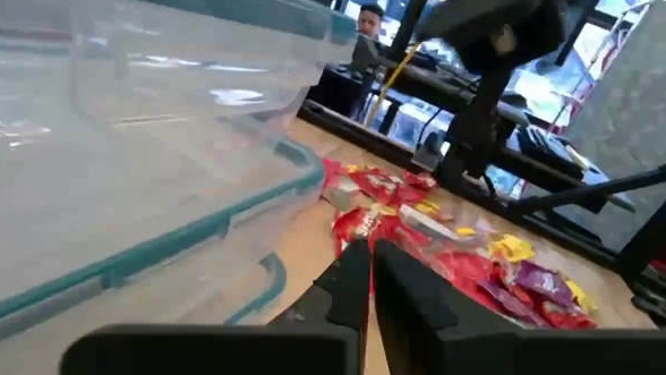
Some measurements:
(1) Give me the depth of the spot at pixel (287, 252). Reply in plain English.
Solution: The spot at pixel (287, 252) is at a depth of 364 millimetres.
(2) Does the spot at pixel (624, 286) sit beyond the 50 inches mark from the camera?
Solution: No
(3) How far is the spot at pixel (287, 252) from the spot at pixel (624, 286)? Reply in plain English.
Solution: The real-world distance between the spot at pixel (287, 252) and the spot at pixel (624, 286) is approximately 632 millimetres.
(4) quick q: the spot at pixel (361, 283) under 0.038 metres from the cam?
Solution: No
